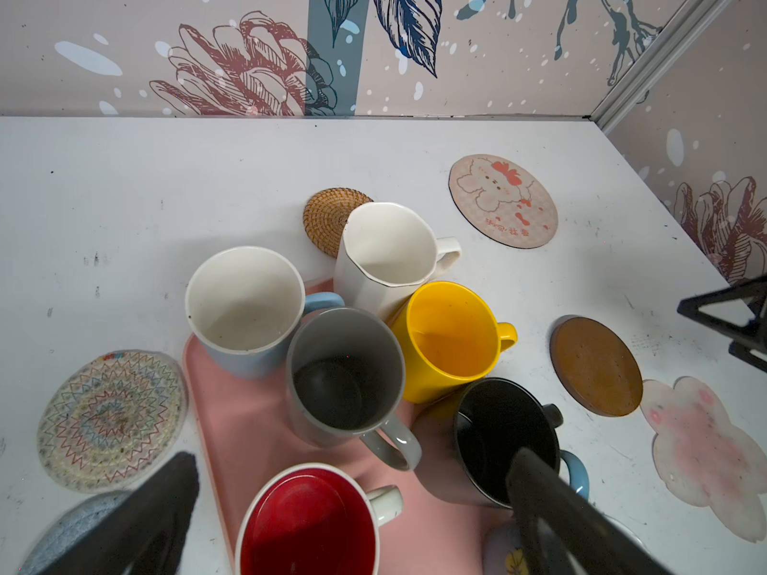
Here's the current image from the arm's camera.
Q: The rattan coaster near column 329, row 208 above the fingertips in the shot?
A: Yep
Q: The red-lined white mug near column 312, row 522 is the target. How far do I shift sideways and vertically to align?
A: Left 2.9 cm, down 19.0 cm
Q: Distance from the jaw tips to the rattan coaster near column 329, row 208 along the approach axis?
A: 35.5 cm
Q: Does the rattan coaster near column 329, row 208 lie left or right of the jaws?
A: Left
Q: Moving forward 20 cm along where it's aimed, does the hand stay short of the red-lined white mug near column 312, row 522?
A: Nope
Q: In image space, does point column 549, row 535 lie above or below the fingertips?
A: Below
